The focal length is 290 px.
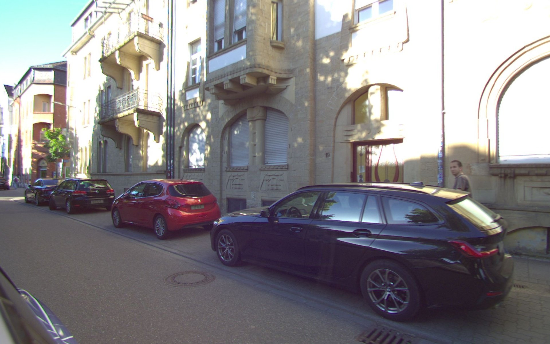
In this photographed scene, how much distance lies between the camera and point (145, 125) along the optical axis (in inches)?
532

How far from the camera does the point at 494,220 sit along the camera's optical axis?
290cm

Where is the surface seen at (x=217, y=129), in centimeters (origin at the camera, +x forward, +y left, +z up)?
(1093, 202, 154)

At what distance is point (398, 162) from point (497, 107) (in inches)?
89.3

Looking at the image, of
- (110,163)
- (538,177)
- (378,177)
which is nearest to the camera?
(538,177)

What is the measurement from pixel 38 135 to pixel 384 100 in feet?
144

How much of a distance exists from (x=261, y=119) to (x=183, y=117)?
17.0 feet

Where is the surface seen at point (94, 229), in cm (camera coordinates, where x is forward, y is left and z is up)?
(883, 546, -176)

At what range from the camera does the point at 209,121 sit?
1182cm

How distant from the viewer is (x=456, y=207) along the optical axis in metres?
2.90

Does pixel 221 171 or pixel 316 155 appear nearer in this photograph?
pixel 316 155

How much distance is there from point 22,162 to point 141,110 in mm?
39352

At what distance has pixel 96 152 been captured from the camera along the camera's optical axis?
64.6 feet

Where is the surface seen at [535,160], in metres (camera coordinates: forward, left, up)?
(5.46, -5.05, 0.20)

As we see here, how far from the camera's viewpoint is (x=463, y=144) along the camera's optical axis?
5977 millimetres

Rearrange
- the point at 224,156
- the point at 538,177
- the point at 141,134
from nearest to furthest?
the point at 538,177, the point at 224,156, the point at 141,134

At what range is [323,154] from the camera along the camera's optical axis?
26.9 ft

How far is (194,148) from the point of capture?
1301 centimetres

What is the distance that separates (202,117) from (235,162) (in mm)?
2857

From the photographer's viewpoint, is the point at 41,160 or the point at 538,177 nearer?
the point at 538,177

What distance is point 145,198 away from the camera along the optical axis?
7.79 m

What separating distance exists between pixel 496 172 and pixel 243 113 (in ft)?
24.3

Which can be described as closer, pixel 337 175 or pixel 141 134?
pixel 337 175
